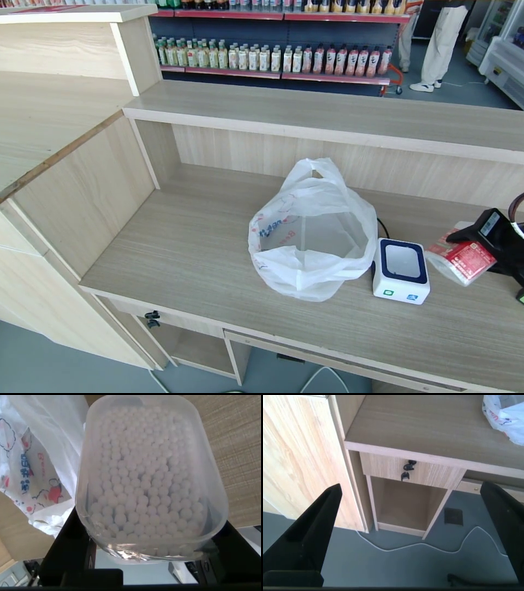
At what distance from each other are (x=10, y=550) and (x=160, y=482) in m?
0.765

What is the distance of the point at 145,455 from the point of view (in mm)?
98

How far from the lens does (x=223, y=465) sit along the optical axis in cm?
25.0

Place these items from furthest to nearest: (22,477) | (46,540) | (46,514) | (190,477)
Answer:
(46,540)
(22,477)
(46,514)
(190,477)

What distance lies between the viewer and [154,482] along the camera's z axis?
0.299ft

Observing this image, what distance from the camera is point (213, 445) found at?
24.6cm

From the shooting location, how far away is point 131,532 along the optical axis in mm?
79

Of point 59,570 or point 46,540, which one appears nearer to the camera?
point 59,570

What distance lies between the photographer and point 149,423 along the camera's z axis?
10.8cm

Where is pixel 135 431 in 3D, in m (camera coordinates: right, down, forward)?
(0.003, -0.036, 0.105)

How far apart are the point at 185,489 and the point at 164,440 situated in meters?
0.033

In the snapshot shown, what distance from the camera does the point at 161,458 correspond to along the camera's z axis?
0.098 meters

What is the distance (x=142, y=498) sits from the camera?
0.088m

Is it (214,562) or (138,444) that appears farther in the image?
(138,444)

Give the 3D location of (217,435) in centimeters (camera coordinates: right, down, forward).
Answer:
(11.7, -7.8, 24.1)

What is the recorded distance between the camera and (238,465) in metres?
0.242

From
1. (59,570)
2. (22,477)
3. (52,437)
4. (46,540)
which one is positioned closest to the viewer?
(59,570)

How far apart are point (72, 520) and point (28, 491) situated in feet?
1.241

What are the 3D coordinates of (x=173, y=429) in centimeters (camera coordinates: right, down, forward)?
(2.6, -3.8, 10.8)

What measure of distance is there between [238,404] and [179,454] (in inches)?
7.17

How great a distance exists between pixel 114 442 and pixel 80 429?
0.564 feet

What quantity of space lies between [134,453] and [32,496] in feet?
1.287

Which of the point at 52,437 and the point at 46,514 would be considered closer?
the point at 52,437
